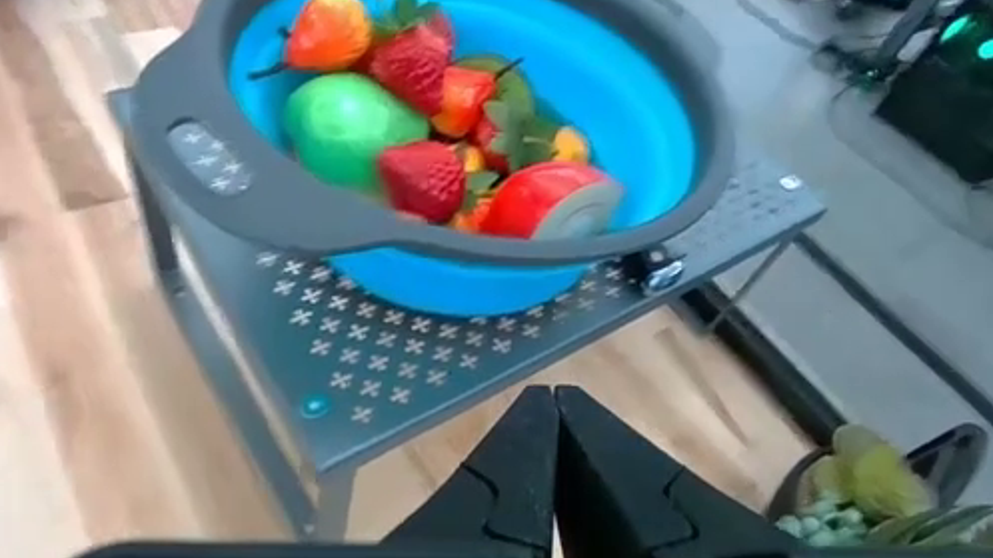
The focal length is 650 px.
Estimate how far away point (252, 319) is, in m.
0.249
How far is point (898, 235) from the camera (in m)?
2.141
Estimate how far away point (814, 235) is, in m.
2.037
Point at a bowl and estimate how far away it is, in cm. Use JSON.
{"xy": [614, 49], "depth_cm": 29.8}
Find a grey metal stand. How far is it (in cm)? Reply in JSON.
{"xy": [368, 369], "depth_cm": 24.7}
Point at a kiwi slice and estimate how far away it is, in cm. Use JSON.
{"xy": [512, 85], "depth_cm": 29.5}
